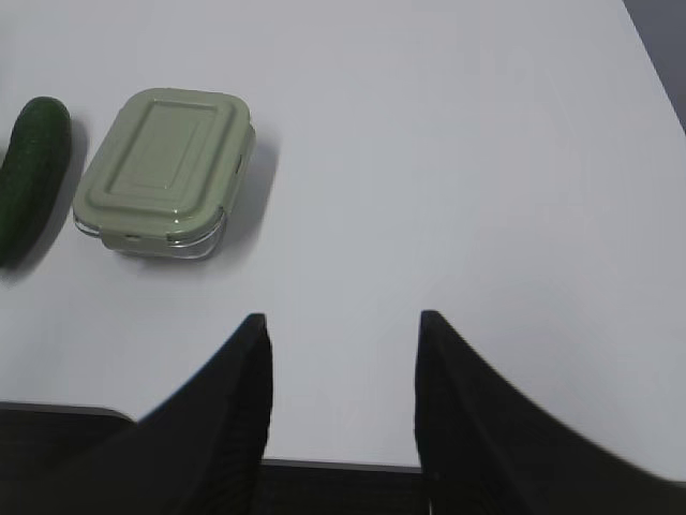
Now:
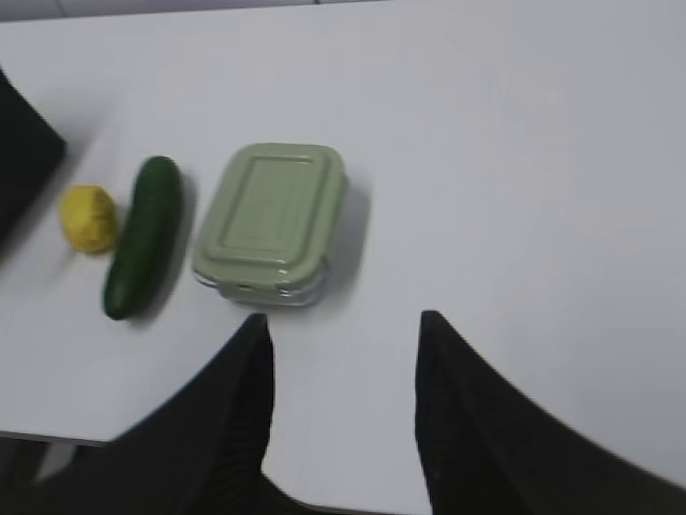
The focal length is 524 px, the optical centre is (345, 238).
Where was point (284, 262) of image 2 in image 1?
[178, 212]
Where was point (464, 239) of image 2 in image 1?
[368, 200]
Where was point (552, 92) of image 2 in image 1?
[460, 63]
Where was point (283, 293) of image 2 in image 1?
[174, 244]
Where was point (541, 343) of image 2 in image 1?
[434, 301]
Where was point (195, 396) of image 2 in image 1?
on the gripper
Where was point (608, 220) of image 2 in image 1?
[502, 188]
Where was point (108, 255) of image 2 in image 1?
out of view
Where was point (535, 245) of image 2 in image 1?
[434, 208]
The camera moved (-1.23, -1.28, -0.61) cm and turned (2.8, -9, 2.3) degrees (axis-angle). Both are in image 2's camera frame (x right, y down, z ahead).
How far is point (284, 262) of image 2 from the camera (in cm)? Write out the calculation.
Same point in image 1: (178, 212)
Lens distortion: small
With the camera's turn undone = (178, 212) rotated by (-2.8, 9, -2.3) degrees = (265, 243)
Parallax in x = 265 - 284 = -19 px
Pixels from centre = 265 - 345 = -80 px
Depth = (focal length × move right - pixels from centre × move ahead) / parallax = (524 × (-1.23) - (-80) × (-0.61)) / (-19) = (-644.52 - 48.8) / (-19) = -693.32 / (-19) = 36.5 cm
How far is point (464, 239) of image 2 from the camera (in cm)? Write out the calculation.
Same point in image 1: (368, 200)
Lens distortion: small
With the camera's turn undone = (368, 200) rotated by (-2.8, 9, -2.3) degrees = (451, 223)
Parallax in y = 223 - 239 = -16 px
Pixels from centre = 223 - 238 = -15 px
Depth = (focal length × move down - pixels from centre × move ahead) / parallax = (524 × (-1.28) - (-15) × (-0.61)) / (-16) = (-670.72 - 9.15) / (-16) = -679.87 / (-16) = 42.5 cm
